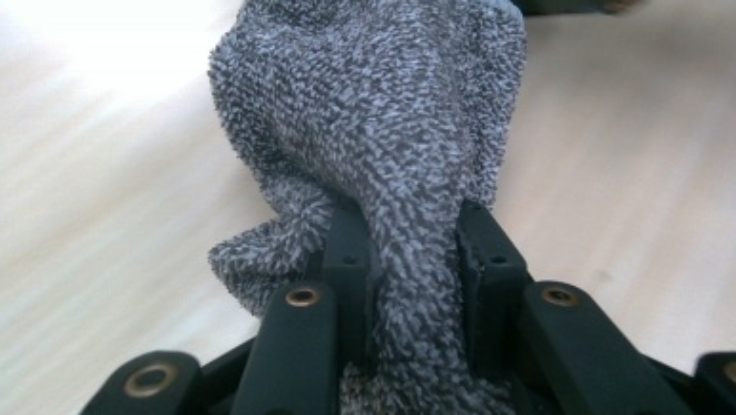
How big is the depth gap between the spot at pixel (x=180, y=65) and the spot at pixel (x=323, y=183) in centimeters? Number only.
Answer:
9.2
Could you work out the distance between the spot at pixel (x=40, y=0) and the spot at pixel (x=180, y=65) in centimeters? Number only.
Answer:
8.6
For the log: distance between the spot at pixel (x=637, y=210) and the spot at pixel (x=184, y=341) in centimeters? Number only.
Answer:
20.1
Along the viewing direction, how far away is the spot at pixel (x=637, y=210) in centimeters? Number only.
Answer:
19.0
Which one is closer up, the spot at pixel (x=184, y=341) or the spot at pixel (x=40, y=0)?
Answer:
spot at pixel (x=184, y=341)
